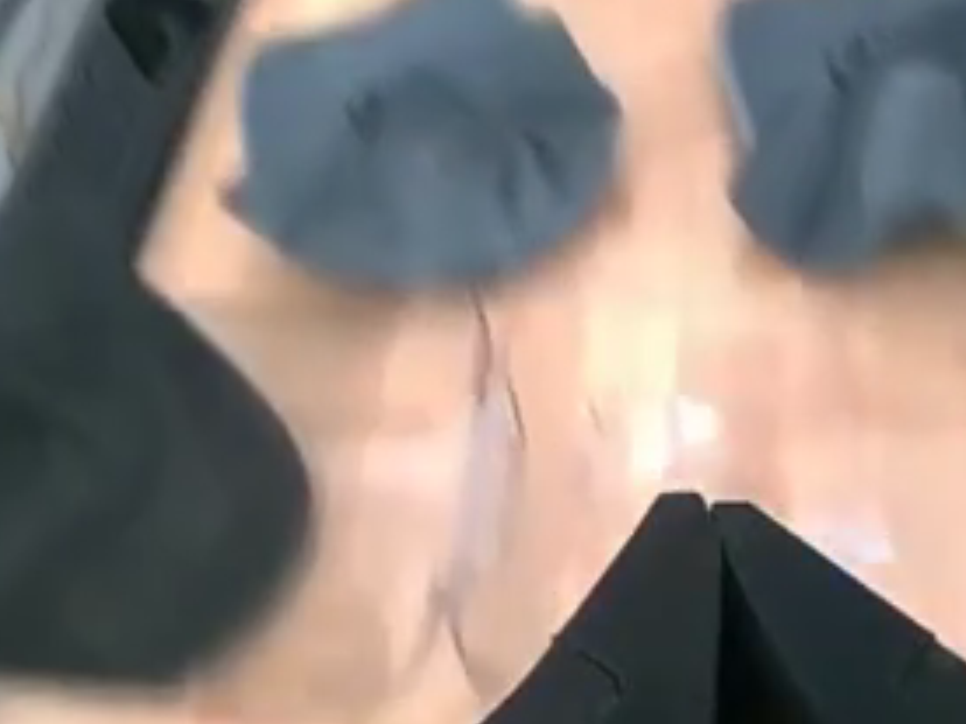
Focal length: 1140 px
When you look at this picture and think about how far things are from the camera, which would you say is nearer, the grey cloth near (425, 113) or the dark hat near (12, 480)? dark hat
What does the grey cloth near (425, 113) measure across (cm)? 18.1
